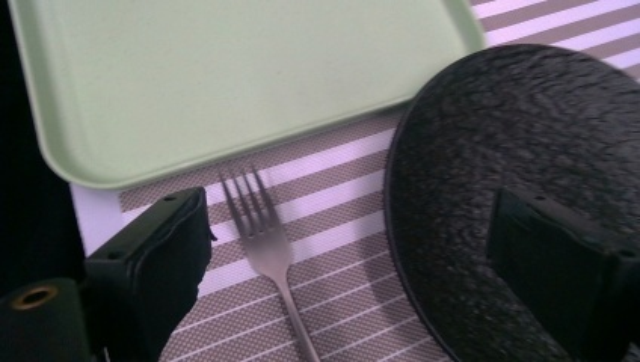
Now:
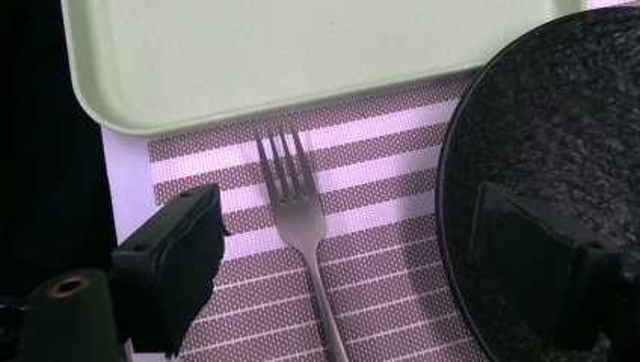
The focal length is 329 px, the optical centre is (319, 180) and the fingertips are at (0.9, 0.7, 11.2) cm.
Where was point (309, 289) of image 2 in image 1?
[283, 312]
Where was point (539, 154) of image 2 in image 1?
[467, 168]
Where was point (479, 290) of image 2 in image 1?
[430, 292]
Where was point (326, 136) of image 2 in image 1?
[284, 172]
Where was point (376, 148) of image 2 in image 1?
[330, 177]
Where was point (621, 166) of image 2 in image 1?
[533, 172]
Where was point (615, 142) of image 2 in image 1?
[526, 152]
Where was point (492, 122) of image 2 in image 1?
[425, 146]
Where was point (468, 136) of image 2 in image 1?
[405, 160]
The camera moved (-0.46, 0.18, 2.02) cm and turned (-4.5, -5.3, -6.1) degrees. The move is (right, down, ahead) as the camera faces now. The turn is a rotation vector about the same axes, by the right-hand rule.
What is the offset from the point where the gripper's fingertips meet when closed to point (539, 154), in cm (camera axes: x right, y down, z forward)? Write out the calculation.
In image 1: (467, 168)
Lens distortion: small
Corrected for the turn = (467, 168) rotated by (4.5, 5.3, 6.1) degrees = (508, 159)
Disparity in x = 508 - 539 = -31 px
Pixels from centre = 508 - 319 = 189 px
Depth = (focal length · move right - pixels from centre · move ahead) / disparity = (329 · (-0.46) - 189 · 2.02) / (-31) = (-151.34 - 381.78) / (-31) = -533.12 / (-31) = 17.2 cm
Right of the camera = (x - centre x) · depth / focal length = (539 - 319) · 17.2 / 329 = 11.5 cm
Down from the camera = (y - centre y) · depth / focal length = (154 - 180) · 17.2 / 329 = -1.4 cm
Offset = (right, down, depth) - fingertips = (11.5, -1.4, 17.2) - (0.9, 0.7, 11.2) = (10.6, -2.1, 6.0) cm
Between the fingers? no
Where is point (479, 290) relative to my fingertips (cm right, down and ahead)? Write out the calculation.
In image 1: (430, 292)
Lens distortion: small
Corrected for the turn = (430, 292) rotated by (4.5, 5.3, 6.1) degrees = (450, 280)
Disparity in x = 450 - 479 = -29 px
Pixels from centre = 450 - 319 = 131 px
Depth = (focal length · move right - pixels from centre · move ahead) / disparity = (329 · (-0.46) - 131 · 2.02) / (-29) = (-151.34 - 264.62) / (-29) = -415.96 / (-29) = 14.3 cm
Right of the camera = (x - centre x) · depth / focal length = (479 - 319) · 14.3 / 329 = 7.0 cm
Down from the camera = (y - centre y) · depth / focal length = (290 - 180) · 14.3 / 329 = 4.8 cm
Offset = (right, down, depth) - fingertips = (7.0, 4.8, 14.3) - (0.9, 0.7, 11.2) = (6.1, 4.1, 3.1) cm
Between the fingers? no
